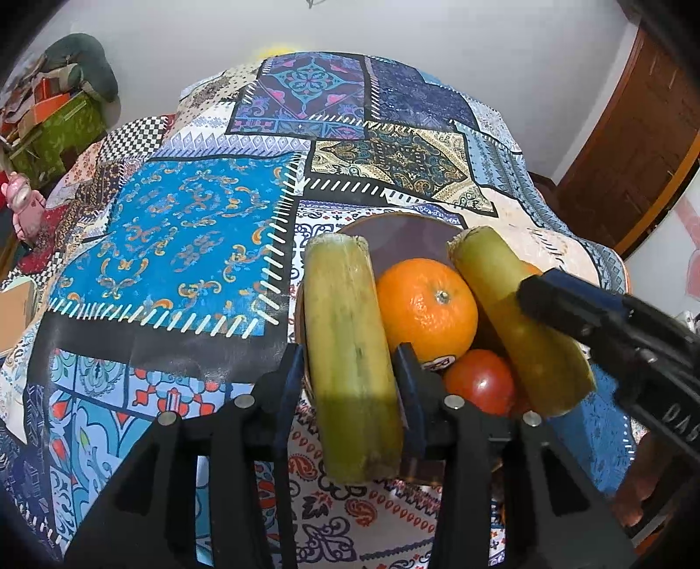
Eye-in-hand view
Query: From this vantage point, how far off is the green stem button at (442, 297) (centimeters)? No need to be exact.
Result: Close to 13 cm.
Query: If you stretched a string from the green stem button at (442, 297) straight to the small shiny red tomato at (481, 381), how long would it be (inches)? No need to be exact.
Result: Somewhere around 2 in.
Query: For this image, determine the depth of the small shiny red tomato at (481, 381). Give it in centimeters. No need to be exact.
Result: 11 cm, roughly.
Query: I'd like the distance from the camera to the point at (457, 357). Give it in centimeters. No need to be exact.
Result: 13 cm.
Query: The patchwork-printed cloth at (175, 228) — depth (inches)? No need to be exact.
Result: Roughly 7 in from the viewpoint.
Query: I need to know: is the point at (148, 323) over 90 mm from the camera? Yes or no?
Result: yes
